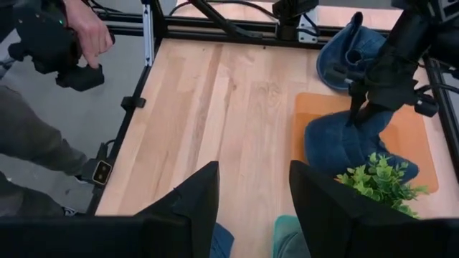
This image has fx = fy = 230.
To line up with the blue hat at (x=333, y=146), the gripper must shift right.
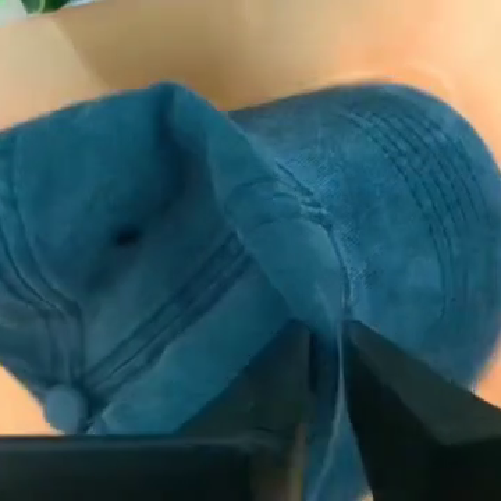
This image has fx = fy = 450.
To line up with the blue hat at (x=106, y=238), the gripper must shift left.
